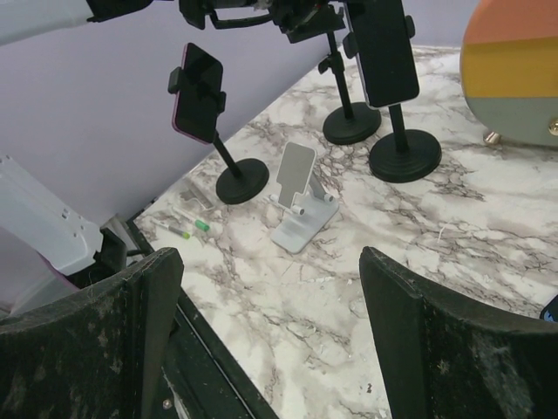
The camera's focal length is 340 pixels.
(1) Trimming the image upward from its lower edge, which of the marble or the dark phone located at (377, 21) is the last to be trimmed off?
Solution: The dark phone.
(2) In a pixel editor, which arrow, right or left, would you hold to drag a marker placed on the dark phone over to the marble?
Solution: Right.
(3) Scanning the image column by column from right to left, which do you reach first, the marble or the dark phone?
Solution: The marble.
(4) When a scanner sweeps this picture from top to bottom, does it reach the dark phone later than the marble?
Solution: No.
